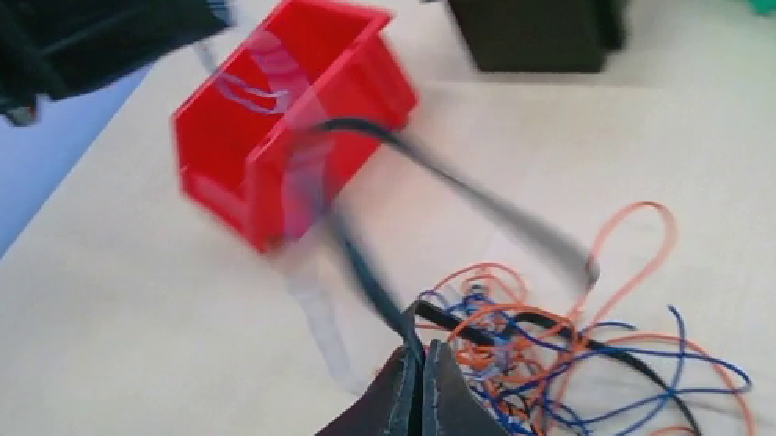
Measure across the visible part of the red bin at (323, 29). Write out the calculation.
Physical size ≈ 19.1 cm
Opposite edges: (205, 206), (390, 13)
Apparent size = √((390 - 205)² + (206 - 13)²) = 267 px
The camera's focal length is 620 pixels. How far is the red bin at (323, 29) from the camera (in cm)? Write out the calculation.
Depth = focal length · physical size / apparent size = 620 · 19.1 / 267 = 44.4 cm
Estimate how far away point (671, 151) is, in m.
0.37
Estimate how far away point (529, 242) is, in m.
0.37
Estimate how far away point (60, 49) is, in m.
0.26
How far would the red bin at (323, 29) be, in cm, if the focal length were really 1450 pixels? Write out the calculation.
Depth = focal length · physical size / apparent size = 1450 · 19.1 / 267 = 103.7 cm
